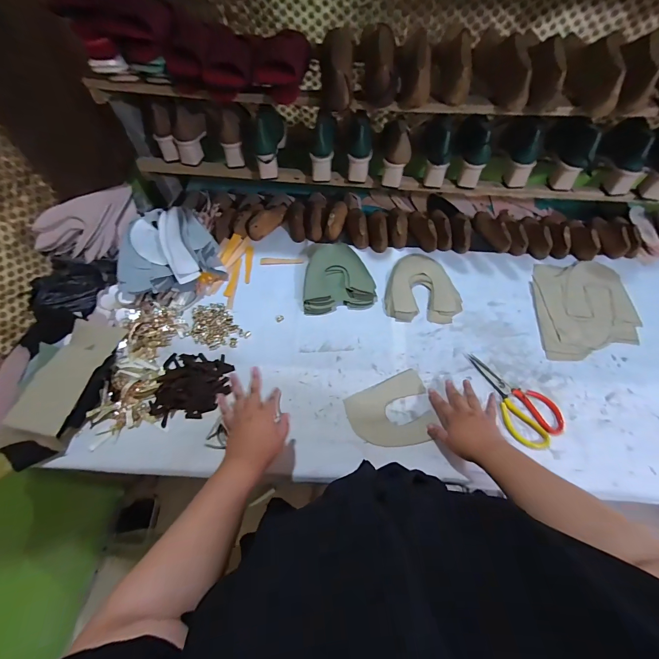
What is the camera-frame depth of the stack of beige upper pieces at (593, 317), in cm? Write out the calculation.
Edges: (535, 316), (639, 317)
Real span parallel to the image plane: about 24.0 cm
Span in pixels = sqrt((639 - 535)^2 + (317 - 316)^2) = 104 px
Focal length: about 330 px
Depth = focal length * real span / span in pixels = 330 * 24.0 / 104 = 76.2 cm
